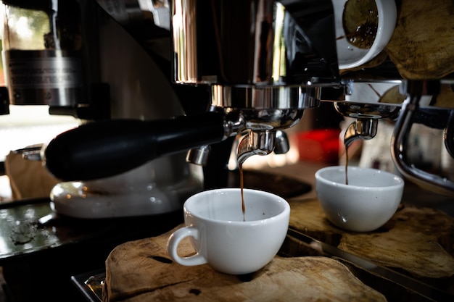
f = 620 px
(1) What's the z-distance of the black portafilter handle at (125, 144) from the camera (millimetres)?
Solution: approximately 433 mm
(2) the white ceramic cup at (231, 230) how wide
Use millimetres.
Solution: approximately 75 mm
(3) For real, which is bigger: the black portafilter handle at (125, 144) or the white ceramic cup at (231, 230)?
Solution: the black portafilter handle
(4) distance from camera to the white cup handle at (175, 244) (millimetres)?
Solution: approximately 525 mm
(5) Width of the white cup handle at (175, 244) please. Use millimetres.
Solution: approximately 29 mm
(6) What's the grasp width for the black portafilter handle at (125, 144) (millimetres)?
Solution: approximately 35 mm
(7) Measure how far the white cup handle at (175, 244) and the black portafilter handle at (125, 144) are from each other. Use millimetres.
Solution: approximately 128 mm
